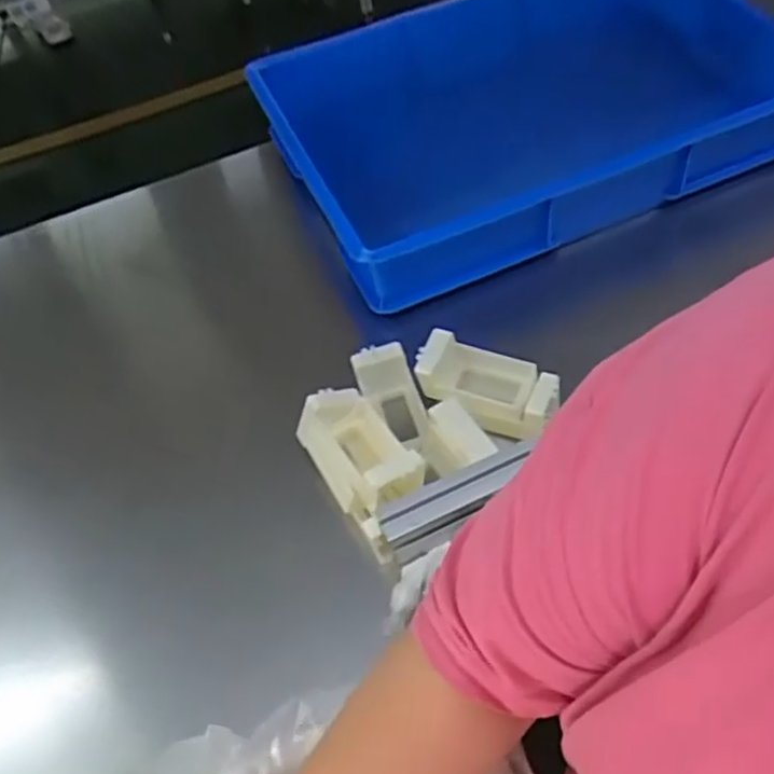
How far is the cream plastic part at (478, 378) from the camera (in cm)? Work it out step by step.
Edges: (416, 356), (557, 410)
Actual size: about 14.3 cm
Size in pixels = sqrt((557 - 416)^2 + (410 - 356)^2) = 151 px
Focal length: about 740 px
Depth = focal length * actual size / size in pixels = 740 * 14.3 / 151 = 70.1 cm
